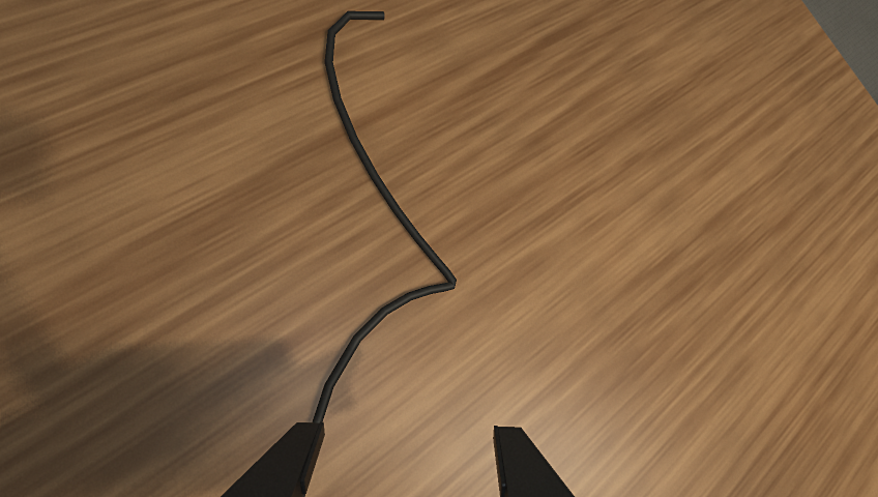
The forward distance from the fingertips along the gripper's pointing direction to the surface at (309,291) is 9 cm.
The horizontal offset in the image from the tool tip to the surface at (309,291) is 6 cm left.
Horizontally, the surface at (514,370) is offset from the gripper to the right.
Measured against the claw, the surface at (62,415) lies left.
